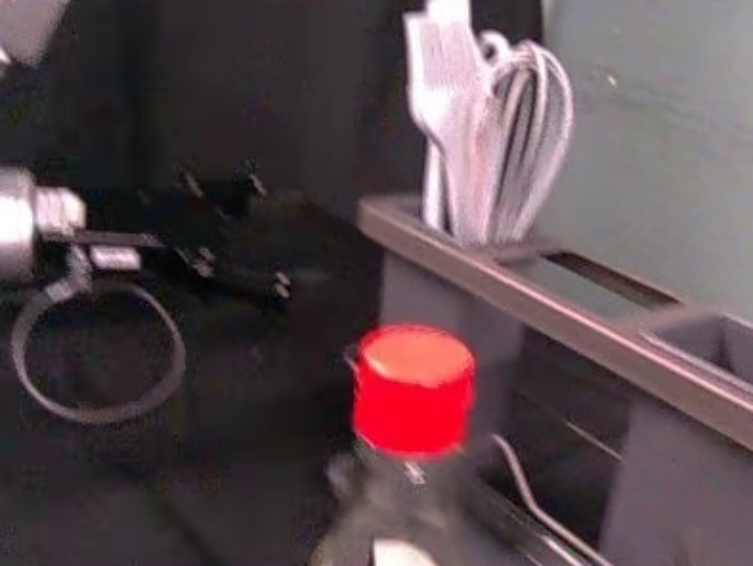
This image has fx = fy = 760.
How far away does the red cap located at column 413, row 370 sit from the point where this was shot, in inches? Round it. It's about 7 in away.
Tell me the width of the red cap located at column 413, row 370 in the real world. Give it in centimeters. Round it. My estimate is 3 cm.
